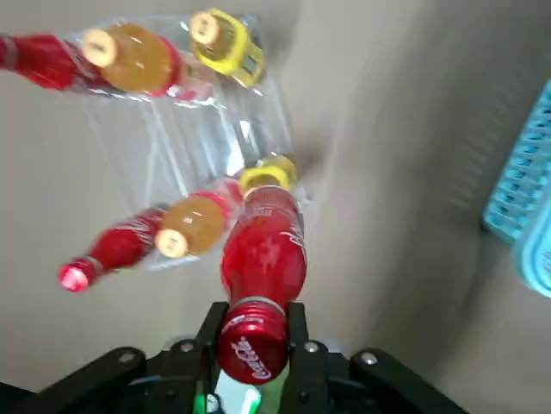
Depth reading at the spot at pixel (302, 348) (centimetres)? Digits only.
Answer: 10.8
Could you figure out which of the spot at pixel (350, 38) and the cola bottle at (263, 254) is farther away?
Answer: spot at pixel (350, 38)
